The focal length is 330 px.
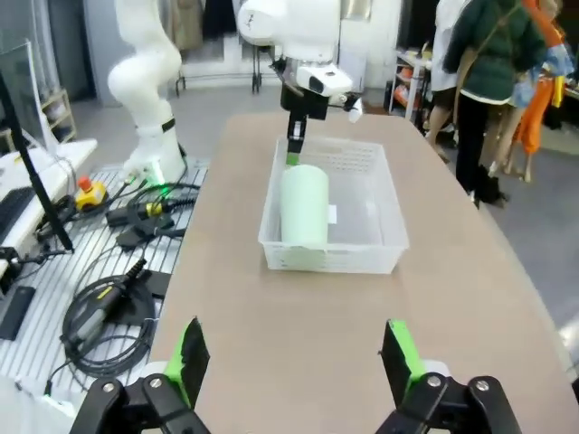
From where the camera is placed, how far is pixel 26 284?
2.027 feet

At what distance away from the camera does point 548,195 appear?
7.219 feet

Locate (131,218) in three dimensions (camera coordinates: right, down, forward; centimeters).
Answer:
(-40.2, -2.8, 75.7)

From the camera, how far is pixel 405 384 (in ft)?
0.334

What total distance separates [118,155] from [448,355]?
9.477 ft

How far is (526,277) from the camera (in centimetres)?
154.4

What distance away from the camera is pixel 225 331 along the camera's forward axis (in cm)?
41.7

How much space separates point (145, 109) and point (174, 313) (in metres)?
0.555

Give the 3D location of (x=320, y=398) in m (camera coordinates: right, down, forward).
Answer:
(0.034, 0.197, 0.348)

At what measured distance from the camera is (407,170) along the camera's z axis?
29.06 inches

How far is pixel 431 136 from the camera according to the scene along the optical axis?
2.321 m

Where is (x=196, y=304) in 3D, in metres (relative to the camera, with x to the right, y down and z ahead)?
(-0.136, 0.107, 0.448)

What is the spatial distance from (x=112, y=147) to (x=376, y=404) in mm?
3071

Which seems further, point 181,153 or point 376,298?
point 181,153

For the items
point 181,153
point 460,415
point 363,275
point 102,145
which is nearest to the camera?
point 460,415

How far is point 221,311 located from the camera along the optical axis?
0.440m

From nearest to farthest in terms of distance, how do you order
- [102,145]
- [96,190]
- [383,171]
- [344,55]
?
[383,171] < [96,190] < [102,145] < [344,55]

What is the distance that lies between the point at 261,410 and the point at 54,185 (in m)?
0.934

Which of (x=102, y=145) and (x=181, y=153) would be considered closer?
(x=181, y=153)

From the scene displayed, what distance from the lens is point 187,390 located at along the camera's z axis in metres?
0.104

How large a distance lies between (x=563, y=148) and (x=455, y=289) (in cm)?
415.7

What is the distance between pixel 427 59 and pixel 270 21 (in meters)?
2.750

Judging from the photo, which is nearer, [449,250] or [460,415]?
[460,415]
